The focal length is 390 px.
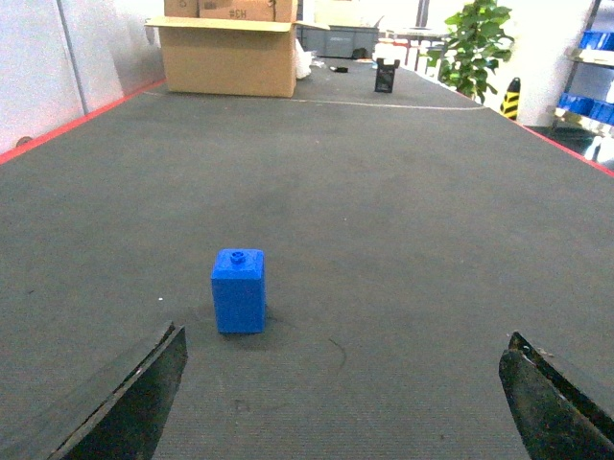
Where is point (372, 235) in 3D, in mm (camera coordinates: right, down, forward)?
(83, -7, 571)

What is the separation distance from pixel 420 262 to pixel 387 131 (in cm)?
67.0

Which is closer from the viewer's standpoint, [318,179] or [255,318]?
[255,318]

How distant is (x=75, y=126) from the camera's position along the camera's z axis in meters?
1.000

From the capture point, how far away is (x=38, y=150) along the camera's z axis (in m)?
0.826

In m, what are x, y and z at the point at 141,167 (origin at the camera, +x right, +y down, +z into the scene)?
(-0.347, -0.145, 0.767)

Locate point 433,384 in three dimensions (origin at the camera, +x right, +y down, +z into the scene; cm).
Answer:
(10.3, 12.9, 34.1)

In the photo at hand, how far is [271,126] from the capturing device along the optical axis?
1.081 meters

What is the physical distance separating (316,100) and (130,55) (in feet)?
2.204

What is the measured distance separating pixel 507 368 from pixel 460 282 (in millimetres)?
400

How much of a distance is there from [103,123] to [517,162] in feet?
3.478

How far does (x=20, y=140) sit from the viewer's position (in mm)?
874

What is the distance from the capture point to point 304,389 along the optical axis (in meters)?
0.332

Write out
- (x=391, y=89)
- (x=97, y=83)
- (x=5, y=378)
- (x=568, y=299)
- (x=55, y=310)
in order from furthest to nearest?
(x=391, y=89)
(x=97, y=83)
(x=568, y=299)
(x=55, y=310)
(x=5, y=378)

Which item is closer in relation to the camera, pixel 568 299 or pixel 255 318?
pixel 255 318

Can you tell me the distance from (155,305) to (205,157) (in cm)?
49.1

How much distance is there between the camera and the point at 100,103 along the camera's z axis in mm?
1163

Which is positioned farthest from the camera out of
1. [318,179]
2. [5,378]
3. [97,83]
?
[97,83]

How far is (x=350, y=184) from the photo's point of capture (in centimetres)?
74.1

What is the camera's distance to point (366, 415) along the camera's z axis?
0.314 meters

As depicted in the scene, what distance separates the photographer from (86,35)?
3.547 feet

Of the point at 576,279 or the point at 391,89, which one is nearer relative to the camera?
the point at 576,279

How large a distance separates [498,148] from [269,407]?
0.929 metres
